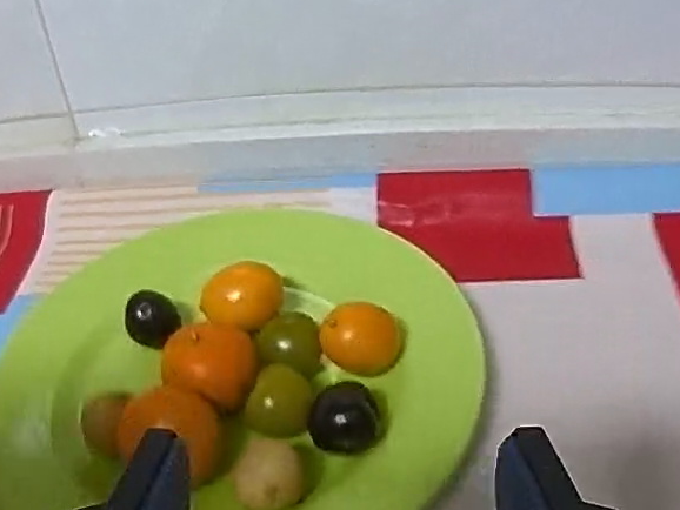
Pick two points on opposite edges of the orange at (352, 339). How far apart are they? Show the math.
True size ≈ 3.3 cm
Edge pixels: (320, 339), (401, 339)
Size in pixels = 401 - 320 = 81 px
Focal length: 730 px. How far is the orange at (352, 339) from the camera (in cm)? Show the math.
Distance from the camera = focal length · true size / size in pixels = 730 · 3.3 / 81 = 29.7 cm
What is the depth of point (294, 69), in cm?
39.3
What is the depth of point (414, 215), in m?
0.383
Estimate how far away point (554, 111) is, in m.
0.386
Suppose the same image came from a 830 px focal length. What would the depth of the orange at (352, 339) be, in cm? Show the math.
Distance from the camera = focal length · true size / size in pixels = 830 · 3.3 / 81 = 33.8 cm
